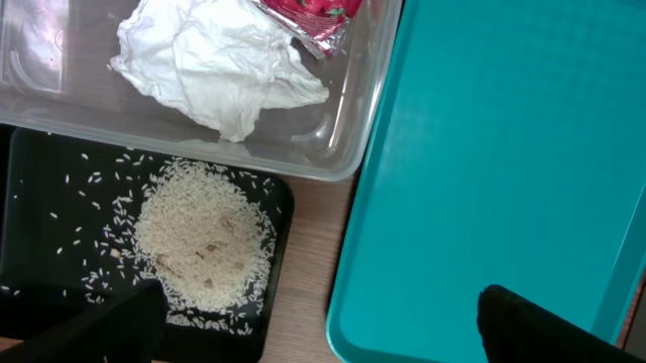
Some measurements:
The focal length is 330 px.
**Determine how far the end effector tips are from the red wrapper. [centimeters]**
Approx. 23.0 centimeters

**sideways move needed to align with the shallow black rectangular tray at pixel (38, 272)? [centimeters]**
Left by 27.2 centimeters

**Robot self-check: advance 7 centimeters in gripper direction; still short of the shallow black rectangular tray at pixel (38, 272)? Yes or no?**
Yes

